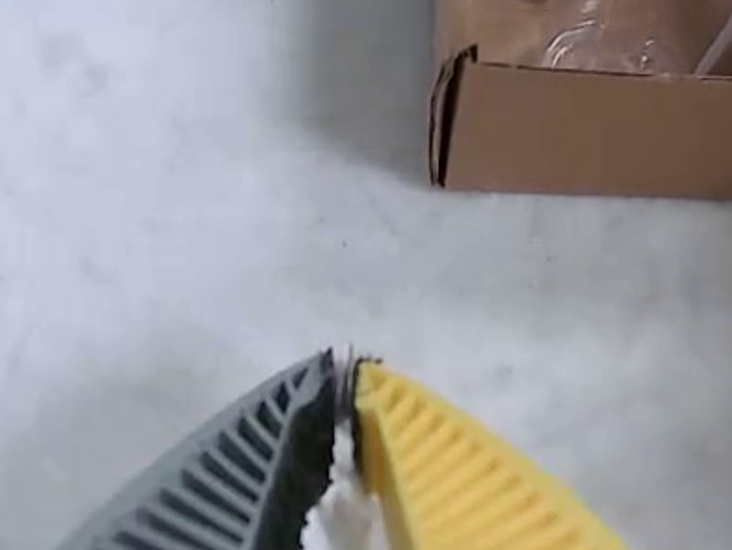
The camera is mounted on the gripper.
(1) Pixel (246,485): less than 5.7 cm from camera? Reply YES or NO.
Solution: NO.
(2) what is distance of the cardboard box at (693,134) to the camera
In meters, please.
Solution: 0.177 m.
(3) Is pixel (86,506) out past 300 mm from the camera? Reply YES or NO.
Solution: NO.
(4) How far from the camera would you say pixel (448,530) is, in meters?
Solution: 0.099 m.
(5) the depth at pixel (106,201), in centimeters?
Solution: 20.1 cm.
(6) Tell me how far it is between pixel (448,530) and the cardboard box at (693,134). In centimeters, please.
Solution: 11.6 cm.
